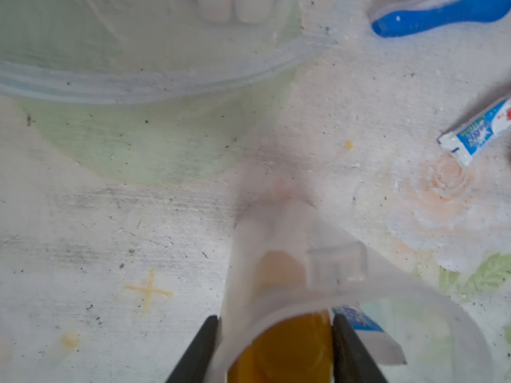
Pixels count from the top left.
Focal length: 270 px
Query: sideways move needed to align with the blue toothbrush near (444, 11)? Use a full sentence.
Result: Measured left/right from the fingertips, the blue toothbrush near (444, 11) sits 117 mm right.
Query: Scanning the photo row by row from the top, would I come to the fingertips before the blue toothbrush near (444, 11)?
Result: No.
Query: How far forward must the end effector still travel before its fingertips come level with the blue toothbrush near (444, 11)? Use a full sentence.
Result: Looking down the gripper's axis, the fingertips are behind the blue toothbrush near (444, 11) by 154 mm.
